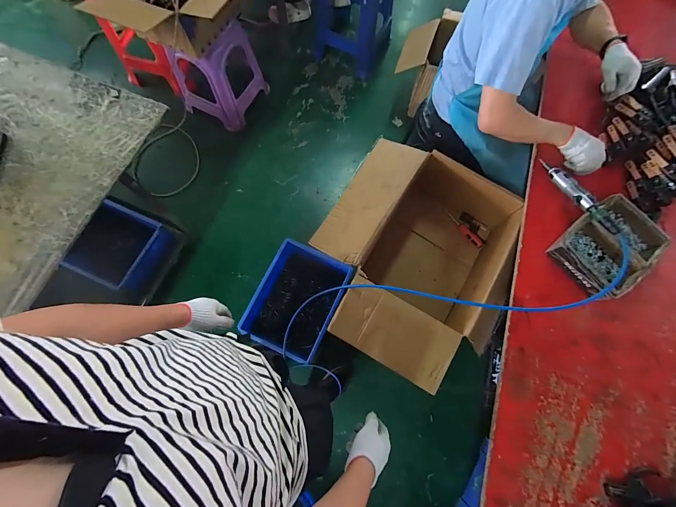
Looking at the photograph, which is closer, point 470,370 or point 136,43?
point 470,370

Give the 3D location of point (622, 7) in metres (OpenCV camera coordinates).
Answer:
(0.992, -0.856, 1.064)

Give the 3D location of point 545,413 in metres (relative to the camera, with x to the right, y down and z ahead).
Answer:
(0.478, 0.368, 0.703)

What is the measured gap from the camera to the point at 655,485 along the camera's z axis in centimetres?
65.8

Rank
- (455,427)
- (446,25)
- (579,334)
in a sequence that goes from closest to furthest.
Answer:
1. (579,334)
2. (455,427)
3. (446,25)

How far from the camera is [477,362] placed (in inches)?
52.09

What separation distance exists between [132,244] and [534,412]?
1776mm

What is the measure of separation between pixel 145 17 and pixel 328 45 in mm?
1103

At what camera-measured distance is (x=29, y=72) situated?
35.79 inches

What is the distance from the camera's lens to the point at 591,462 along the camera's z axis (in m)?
0.678

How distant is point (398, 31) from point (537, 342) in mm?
2115

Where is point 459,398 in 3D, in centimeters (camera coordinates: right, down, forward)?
(51.3, 60.7, 128.7)

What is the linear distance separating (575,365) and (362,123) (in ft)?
5.037

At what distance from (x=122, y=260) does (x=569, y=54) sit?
2.059 metres

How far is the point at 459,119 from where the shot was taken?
0.977 m

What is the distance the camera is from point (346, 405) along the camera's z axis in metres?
1.408

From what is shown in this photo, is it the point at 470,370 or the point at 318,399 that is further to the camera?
the point at 470,370

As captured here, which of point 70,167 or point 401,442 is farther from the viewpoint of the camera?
point 401,442

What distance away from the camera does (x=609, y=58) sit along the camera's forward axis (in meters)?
0.841

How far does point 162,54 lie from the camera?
1505 mm

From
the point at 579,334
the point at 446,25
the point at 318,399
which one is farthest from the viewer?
the point at 446,25

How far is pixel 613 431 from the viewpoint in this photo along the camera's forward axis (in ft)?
2.289

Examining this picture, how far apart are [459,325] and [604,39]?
3.050 feet
